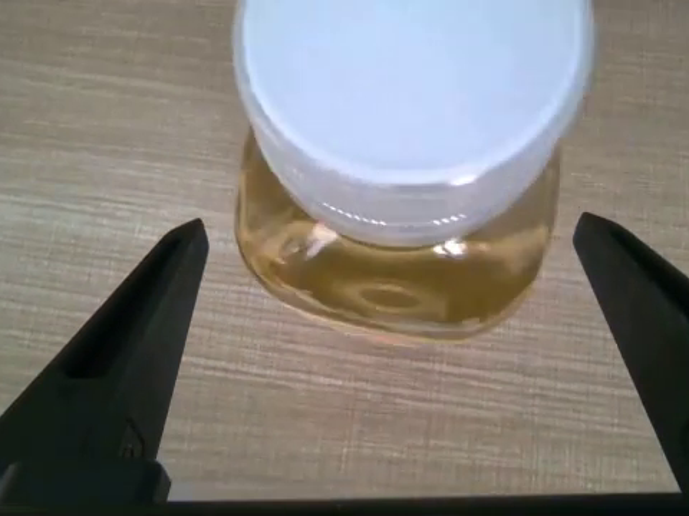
Operator: For this image, is the spot at pixel (171, 75) less than 7 inches away from the camera?
A) No
B) Yes
Robot: A
Operator: For this image, is the spot at pixel (686, 60) less than 4 inches away from the camera?
A) No
B) Yes
Robot: A
Operator: For this image, is the spot at pixel (350, 447) less than 16 inches away from the camera?
A) Yes
B) No
Robot: A
